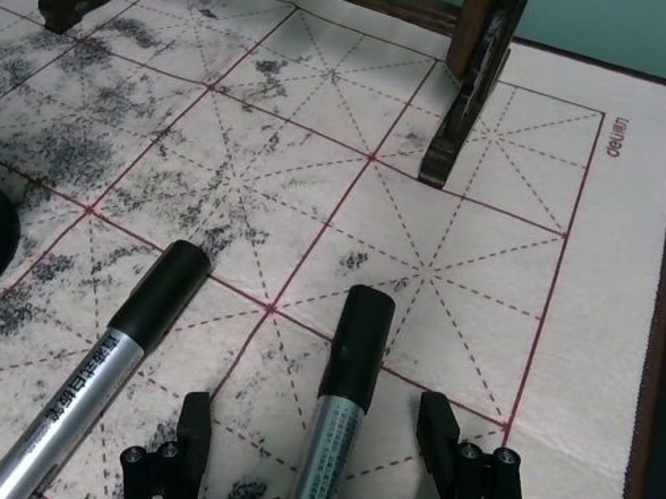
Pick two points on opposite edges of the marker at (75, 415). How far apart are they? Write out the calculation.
Actual span: about 1.6 cm
Edges: (53, 397), (89, 426)
Span in the image = sqrt((89 - 53)^2 + (426 - 397)^2) = 46 px
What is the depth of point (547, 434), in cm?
18.3
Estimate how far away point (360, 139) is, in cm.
26.9
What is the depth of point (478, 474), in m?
0.131
